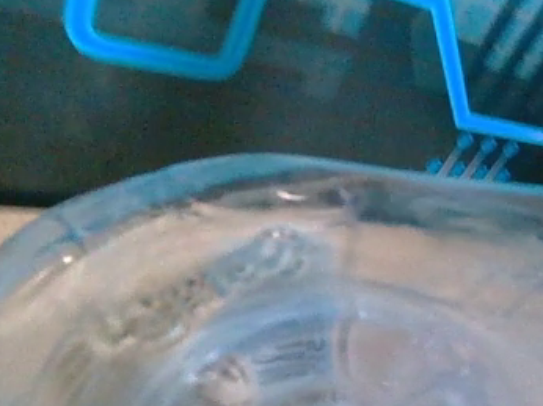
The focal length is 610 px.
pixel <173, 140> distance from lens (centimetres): 54.5
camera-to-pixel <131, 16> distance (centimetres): 45.9
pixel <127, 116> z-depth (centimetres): 51.5
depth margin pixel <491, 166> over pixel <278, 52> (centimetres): 18.4
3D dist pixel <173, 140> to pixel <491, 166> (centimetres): 37.3
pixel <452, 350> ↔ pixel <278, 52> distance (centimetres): 35.4
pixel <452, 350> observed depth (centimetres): 21.1
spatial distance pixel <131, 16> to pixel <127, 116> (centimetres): 8.5
